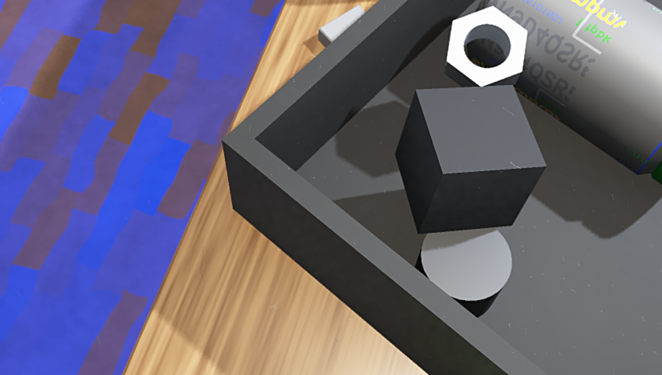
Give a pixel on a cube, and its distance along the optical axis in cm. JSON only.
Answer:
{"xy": [467, 158], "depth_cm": 36.8}

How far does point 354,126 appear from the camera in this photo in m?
0.476

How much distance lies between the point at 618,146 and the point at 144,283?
0.769 m

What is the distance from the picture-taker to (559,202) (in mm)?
458

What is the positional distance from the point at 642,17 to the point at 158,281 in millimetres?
791

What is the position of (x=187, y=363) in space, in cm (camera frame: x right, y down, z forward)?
(-7.3, 9.0, 41.0)

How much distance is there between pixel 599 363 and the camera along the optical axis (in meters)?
0.415

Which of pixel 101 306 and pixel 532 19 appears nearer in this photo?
pixel 532 19

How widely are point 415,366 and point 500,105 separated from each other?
5.49 inches

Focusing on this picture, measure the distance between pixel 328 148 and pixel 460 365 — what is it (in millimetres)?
157

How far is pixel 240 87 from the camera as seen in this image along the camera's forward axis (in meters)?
1.222

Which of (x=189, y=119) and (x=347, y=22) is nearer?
(x=347, y=22)

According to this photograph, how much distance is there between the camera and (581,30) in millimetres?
421

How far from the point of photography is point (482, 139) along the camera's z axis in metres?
0.376

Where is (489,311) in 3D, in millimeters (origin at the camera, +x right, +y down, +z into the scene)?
(84, 66, 426)

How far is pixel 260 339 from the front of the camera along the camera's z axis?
1.368ft

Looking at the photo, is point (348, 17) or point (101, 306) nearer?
point (348, 17)

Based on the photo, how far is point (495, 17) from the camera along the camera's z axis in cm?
42.0

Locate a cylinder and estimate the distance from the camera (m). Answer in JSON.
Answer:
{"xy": [467, 266], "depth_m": 0.400}
